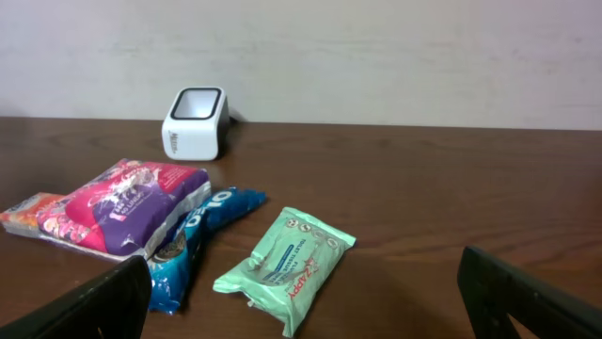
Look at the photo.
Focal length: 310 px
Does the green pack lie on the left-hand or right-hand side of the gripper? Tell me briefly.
Left, no doubt.
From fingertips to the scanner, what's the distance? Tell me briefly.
About 41.6cm straight-line.
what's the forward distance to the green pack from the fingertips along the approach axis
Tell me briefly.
Around 13.9cm to go.
